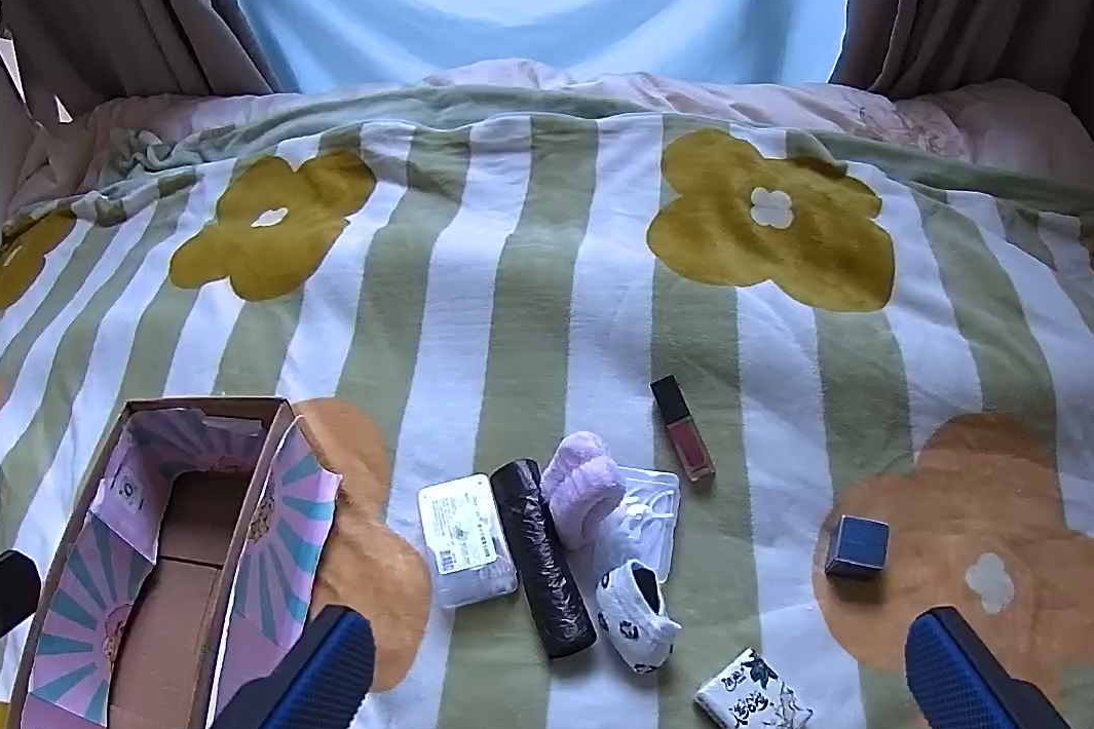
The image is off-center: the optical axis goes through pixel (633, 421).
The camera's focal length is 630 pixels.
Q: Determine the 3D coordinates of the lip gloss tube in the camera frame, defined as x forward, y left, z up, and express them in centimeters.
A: (48.1, -3.6, 0.3)
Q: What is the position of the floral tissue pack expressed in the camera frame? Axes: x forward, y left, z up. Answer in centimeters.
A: (36.5, -7.5, -17.2)
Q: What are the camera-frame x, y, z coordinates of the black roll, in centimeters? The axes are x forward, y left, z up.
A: (42.7, 6.5, -8.5)
